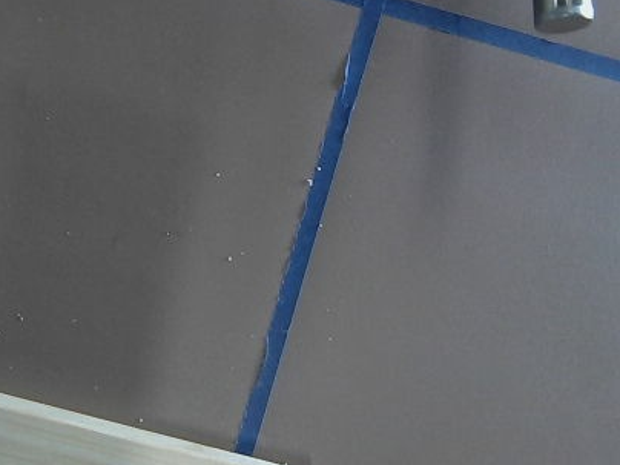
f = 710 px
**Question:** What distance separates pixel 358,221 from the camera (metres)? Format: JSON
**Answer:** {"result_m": 0.364}

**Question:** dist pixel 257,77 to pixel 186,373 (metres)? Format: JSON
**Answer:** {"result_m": 0.156}

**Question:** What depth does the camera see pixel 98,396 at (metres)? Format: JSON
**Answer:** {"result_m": 0.363}

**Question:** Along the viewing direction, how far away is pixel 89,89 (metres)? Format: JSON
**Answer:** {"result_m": 0.349}

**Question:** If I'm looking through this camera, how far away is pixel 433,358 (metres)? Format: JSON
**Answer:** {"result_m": 0.373}

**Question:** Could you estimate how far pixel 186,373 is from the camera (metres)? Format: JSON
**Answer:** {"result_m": 0.365}

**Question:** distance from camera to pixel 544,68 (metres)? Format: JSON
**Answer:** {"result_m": 0.364}

